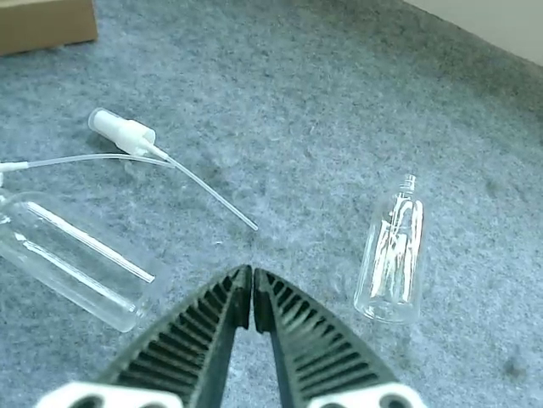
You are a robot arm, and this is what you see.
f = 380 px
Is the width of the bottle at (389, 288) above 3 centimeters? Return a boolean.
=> true
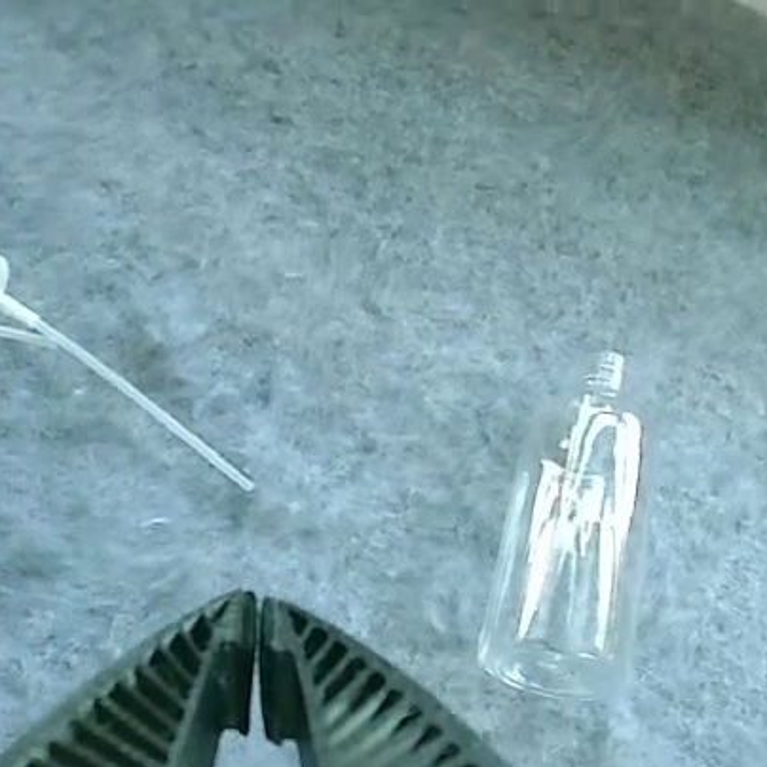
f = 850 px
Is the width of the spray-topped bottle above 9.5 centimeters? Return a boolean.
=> false
